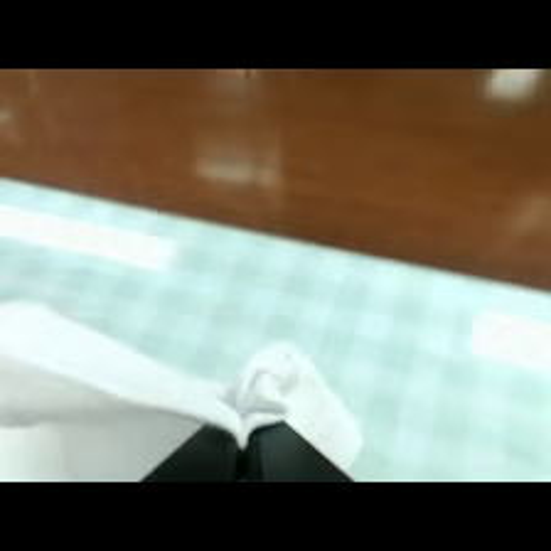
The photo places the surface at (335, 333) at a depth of 75.5 cm.
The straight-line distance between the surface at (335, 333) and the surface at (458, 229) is 24.7 cm.
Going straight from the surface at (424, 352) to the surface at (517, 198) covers 26.8 cm.
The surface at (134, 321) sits 79.2 cm from the camera.
